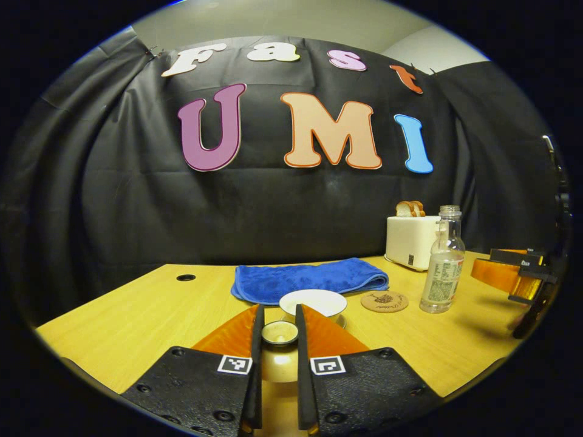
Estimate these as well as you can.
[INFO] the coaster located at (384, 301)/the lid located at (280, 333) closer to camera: the lid
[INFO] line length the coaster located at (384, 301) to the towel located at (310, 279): 0.158 meters
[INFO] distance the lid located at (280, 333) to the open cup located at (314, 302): 0.134 meters
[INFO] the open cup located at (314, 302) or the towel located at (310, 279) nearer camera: the open cup
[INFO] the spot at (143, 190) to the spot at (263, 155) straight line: 0.431 meters
